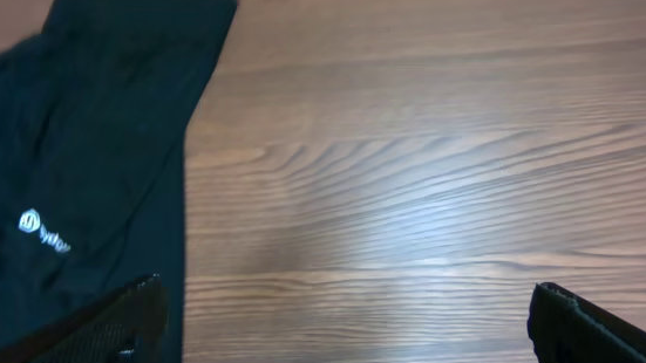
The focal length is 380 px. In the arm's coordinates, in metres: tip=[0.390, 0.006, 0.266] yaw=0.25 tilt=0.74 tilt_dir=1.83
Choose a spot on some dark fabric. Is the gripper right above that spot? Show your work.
Dark fabric: at (87, 95)
Going straight down, the gripper lands at: (351, 278)
Offset right in the picture ≈ -0.270 m
Offset up in the picture ≈ 0.176 m
Picture right, in the arm's axes = (cos(yaw), sin(yaw)) = (cos(0.25), sin(0.25)) = (0.969, 0.247)
Picture up, in the arm's axes = (-sin(yaw), cos(yaw)) = (-0.247, 0.969)
Move = offset right * picture right + offset up * picture up = -0.270 * (0.969, 0.247) + 0.176 * (-0.247, 0.969) = (-0.305, 0.104) m
New position = tip + move = (0.390, 0.006) + (-0.305, 0.104) = (0.085, 0.110) m
Length of the move = sqrt((-0.305)^2 + 0.104^2) = 0.322 m
Lined up (within 0.02 m)? 0.322 >= 0.02, so no
